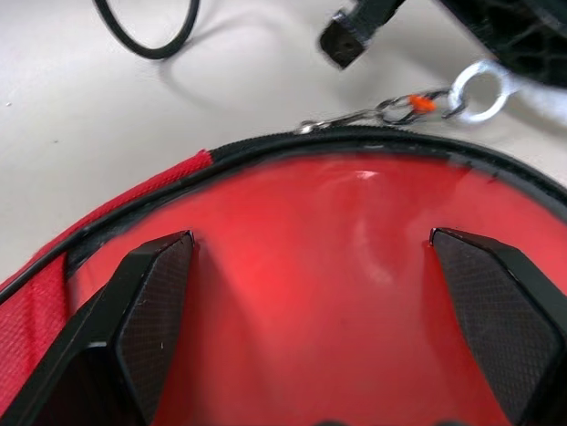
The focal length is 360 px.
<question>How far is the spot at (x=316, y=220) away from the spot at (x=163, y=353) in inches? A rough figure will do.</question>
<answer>Roughly 2 inches in a straight line.</answer>
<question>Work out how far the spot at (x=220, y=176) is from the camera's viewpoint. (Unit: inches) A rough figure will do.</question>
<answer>Somewhere near 4 inches.</answer>
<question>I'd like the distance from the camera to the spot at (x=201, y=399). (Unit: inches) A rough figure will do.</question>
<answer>The depth is 3 inches.</answer>
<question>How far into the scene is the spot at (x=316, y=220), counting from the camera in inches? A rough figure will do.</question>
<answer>Somewhere near 4 inches.</answer>
